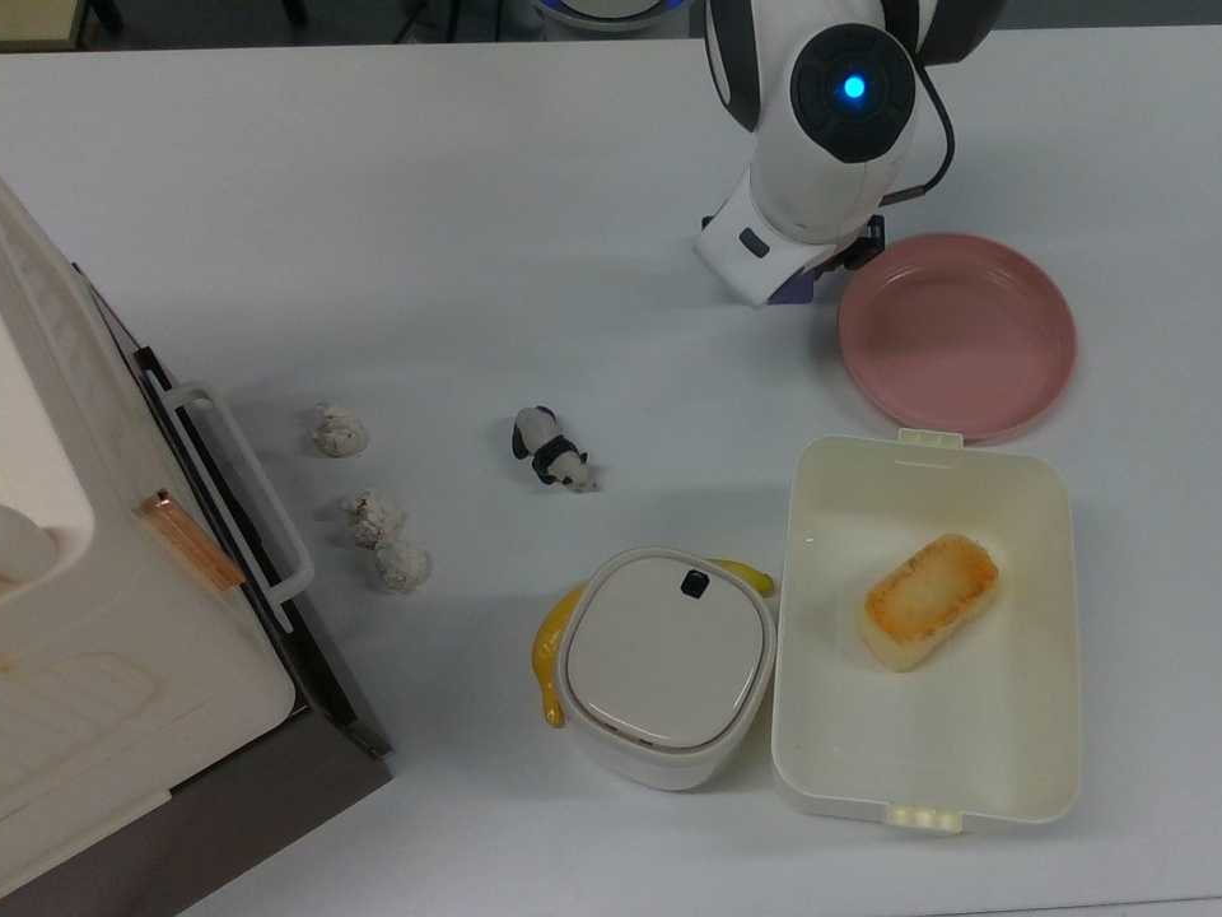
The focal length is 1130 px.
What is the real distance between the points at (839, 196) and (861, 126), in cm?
5.3
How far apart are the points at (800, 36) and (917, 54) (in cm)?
10.8
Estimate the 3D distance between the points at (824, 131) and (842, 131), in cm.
1.0
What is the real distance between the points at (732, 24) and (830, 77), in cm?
8.5
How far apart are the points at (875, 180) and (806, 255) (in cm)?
10.4
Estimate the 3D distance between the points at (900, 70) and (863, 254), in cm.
27.2
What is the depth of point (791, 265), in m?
0.746
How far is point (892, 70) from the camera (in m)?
0.611
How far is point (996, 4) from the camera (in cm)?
67.7
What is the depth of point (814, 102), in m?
0.608
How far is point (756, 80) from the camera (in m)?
0.655
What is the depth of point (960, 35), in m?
0.677
